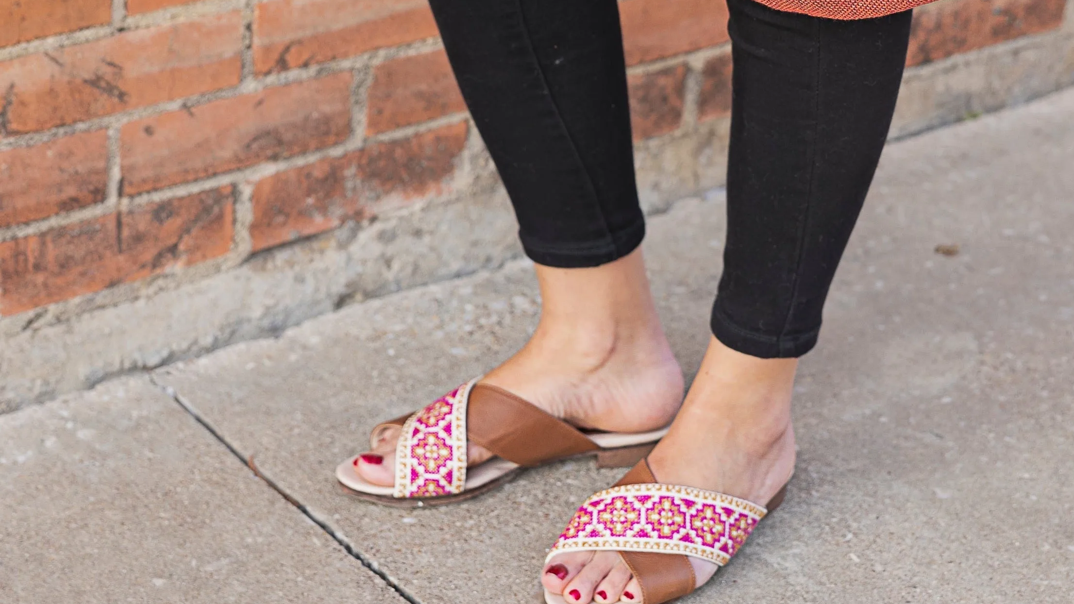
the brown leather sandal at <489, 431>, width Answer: 0.08 m
